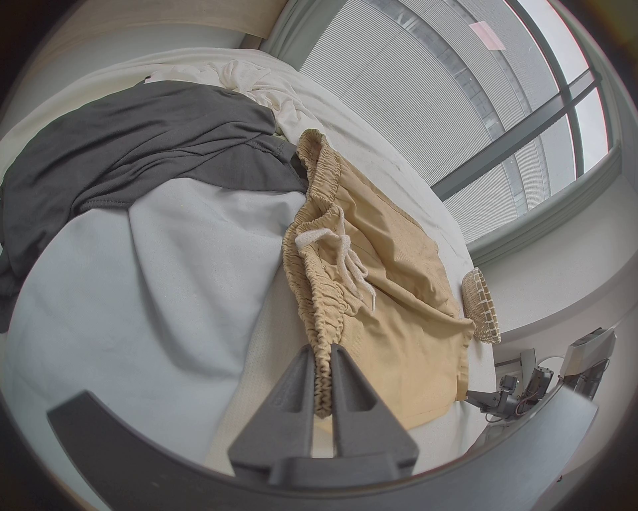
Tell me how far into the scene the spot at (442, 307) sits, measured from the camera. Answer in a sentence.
The camera is separated from the spot at (442, 307) by 245 millimeters.
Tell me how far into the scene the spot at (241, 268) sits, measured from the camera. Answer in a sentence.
The camera is separated from the spot at (241, 268) by 119 millimeters.
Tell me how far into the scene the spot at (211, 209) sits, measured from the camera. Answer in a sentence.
The camera is separated from the spot at (211, 209) by 114 millimeters.
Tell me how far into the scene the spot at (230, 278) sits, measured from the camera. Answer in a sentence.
The camera is separated from the spot at (230, 278) by 112 millimeters.
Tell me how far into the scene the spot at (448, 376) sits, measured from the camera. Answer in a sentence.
The camera is separated from the spot at (448, 376) by 227 millimeters.
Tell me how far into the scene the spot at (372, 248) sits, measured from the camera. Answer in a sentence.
The camera is separated from the spot at (372, 248) by 197 millimeters.
